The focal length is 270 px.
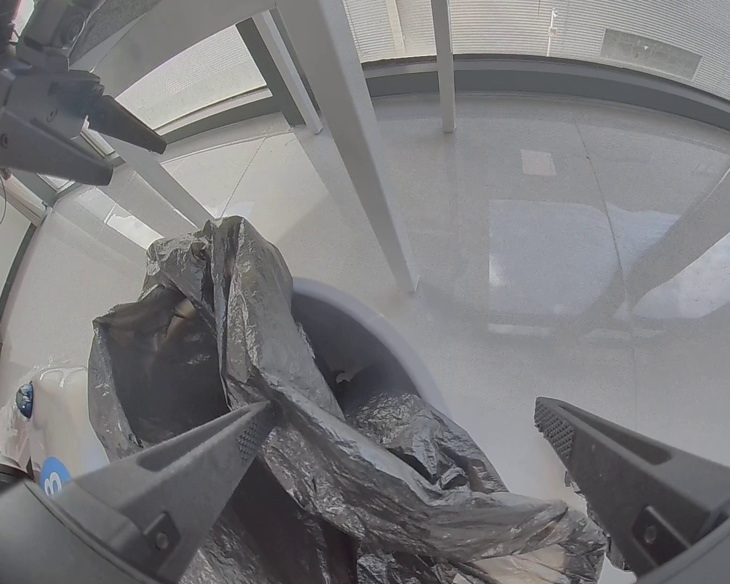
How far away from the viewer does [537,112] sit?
0.43 metres

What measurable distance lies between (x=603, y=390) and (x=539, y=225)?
0.807 ft

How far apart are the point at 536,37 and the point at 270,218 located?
0.74 metres

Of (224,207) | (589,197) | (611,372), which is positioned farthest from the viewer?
(224,207)

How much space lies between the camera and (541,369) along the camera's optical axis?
27.3cm

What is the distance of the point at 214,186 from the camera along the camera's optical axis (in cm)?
62.6

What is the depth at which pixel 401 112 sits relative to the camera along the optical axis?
0.52m

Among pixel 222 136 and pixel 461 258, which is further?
pixel 222 136

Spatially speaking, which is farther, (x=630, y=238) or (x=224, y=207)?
(x=224, y=207)

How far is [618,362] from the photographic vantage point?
24.2 cm

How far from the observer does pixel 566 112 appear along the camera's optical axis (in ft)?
1.33

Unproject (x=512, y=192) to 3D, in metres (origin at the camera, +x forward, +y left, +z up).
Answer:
(0.379, -0.235, 0.159)

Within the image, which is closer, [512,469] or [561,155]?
[512,469]

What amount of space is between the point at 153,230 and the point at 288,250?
1.689 ft

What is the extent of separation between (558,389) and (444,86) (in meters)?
0.50

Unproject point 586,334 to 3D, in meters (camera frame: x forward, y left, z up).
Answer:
(0.270, -0.272, -0.058)

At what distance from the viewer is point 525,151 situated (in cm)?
40.0

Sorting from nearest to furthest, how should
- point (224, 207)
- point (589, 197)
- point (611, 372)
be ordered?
point (611, 372) < point (589, 197) < point (224, 207)

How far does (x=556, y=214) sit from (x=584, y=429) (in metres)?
0.40

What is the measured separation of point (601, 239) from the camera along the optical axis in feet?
1.00

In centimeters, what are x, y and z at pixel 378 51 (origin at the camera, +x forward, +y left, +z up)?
(52.4, -1.5, 59.0)

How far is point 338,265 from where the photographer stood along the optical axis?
0.42 meters

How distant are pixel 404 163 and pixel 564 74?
0.46 m
